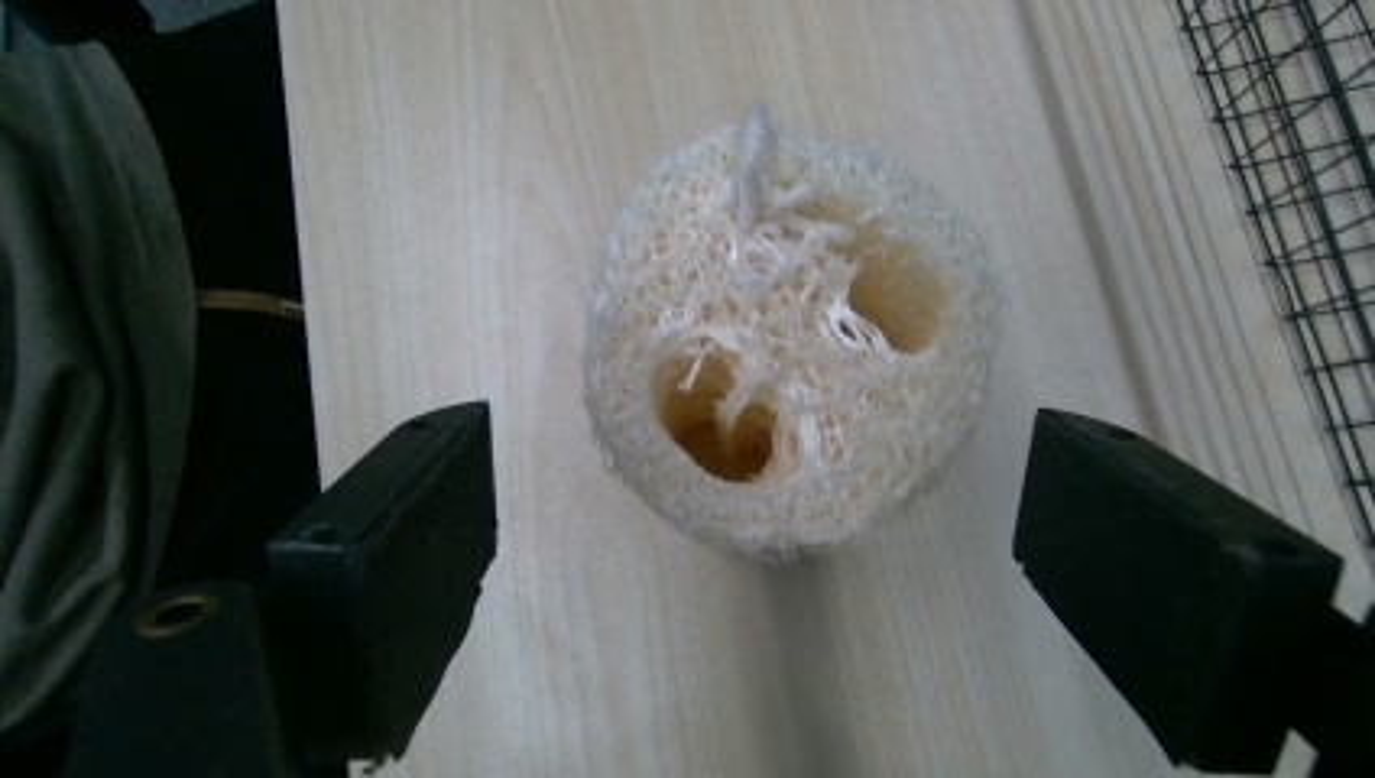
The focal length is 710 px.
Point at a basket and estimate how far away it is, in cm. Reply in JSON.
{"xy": [1289, 209], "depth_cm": 17.2}
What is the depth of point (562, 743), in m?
0.170
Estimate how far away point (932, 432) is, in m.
0.097
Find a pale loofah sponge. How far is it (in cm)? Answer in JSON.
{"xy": [789, 380], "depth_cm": 9.8}
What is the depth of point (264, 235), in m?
0.320
